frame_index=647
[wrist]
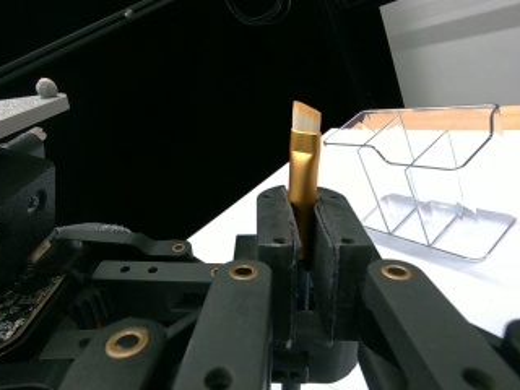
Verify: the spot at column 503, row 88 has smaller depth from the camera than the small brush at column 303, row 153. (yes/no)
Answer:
No
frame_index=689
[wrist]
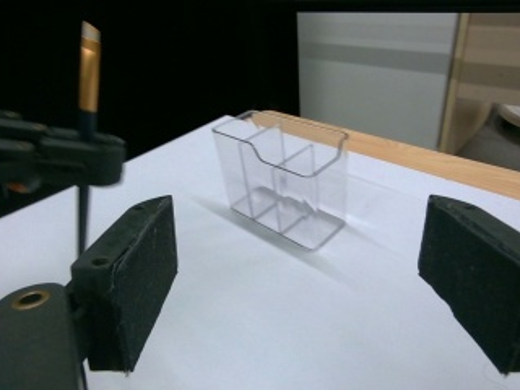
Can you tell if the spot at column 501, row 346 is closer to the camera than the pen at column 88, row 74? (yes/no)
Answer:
Yes
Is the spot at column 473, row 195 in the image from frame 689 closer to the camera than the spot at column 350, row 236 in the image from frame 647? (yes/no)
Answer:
No
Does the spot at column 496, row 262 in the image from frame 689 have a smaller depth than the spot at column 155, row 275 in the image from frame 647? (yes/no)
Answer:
Yes
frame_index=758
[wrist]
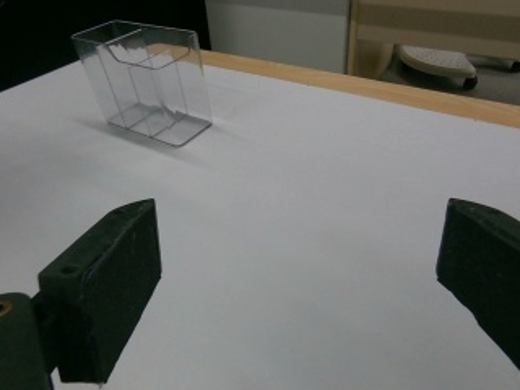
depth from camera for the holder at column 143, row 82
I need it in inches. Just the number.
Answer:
13.2
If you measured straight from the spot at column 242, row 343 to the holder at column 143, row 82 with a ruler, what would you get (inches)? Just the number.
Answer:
10.0
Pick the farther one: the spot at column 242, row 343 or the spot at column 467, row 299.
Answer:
spot at column 242, row 343
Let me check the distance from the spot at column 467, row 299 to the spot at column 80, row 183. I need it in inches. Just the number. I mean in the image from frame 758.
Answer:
13.4
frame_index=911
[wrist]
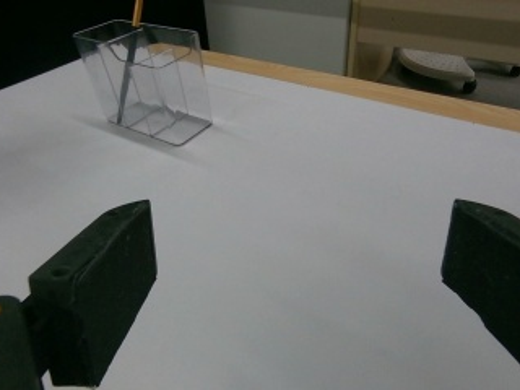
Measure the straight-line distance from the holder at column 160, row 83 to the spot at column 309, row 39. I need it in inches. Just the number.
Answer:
51.9
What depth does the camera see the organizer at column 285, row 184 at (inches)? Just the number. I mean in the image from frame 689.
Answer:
12.4
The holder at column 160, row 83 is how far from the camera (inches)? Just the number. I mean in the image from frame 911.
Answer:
13.0
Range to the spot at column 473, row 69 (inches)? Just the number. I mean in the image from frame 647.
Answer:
52.0
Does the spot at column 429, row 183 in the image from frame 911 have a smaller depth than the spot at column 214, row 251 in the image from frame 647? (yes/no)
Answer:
Yes
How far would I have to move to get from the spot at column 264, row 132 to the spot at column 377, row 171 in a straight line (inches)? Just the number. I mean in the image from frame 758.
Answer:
5.1
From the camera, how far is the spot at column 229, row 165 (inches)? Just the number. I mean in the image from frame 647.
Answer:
45.1
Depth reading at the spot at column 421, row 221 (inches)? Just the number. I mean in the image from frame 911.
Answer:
10.6
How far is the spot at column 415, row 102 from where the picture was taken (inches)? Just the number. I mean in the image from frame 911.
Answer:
17.7
